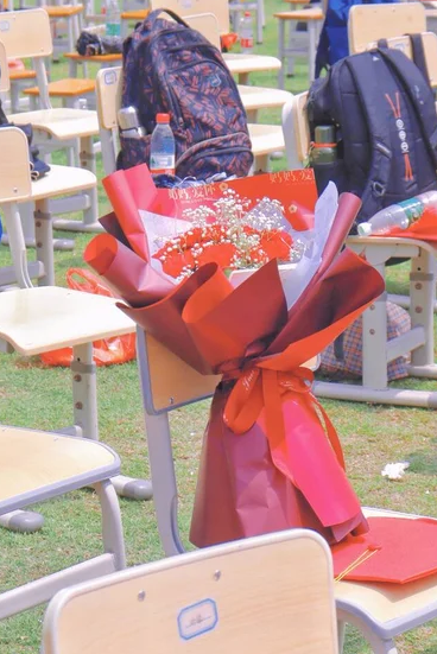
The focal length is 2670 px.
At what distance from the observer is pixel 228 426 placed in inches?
170

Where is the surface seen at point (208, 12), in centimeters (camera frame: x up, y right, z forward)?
(161, -5, 1366)

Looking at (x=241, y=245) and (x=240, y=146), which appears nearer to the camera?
(x=241, y=245)

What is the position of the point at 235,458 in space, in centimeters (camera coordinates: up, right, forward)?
(-21, 3, 429)

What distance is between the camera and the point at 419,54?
10.5 m

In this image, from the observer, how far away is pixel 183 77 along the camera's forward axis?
412 inches

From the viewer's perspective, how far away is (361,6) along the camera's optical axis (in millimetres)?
11952

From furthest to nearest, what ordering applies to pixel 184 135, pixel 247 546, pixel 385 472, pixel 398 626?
pixel 184 135
pixel 385 472
pixel 398 626
pixel 247 546

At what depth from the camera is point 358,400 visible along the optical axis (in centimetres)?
866

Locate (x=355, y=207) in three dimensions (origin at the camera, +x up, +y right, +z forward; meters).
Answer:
(0.20, 0.23, 4.46)

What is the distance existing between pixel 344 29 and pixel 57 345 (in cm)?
856

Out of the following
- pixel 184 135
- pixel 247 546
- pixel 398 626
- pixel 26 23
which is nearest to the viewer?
pixel 247 546

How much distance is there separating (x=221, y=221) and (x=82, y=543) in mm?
2146

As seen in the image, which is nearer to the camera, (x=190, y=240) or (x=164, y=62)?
(x=190, y=240)

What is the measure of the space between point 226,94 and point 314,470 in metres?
6.49

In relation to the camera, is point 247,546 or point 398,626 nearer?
point 247,546

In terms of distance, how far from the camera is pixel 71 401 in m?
8.62

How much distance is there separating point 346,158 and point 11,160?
53.7 inches

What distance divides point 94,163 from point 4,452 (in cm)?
802

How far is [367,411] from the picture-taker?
8.50 m

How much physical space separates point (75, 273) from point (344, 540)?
5.76 m

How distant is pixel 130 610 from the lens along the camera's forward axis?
9.50 feet

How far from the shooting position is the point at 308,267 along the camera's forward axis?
4.34m
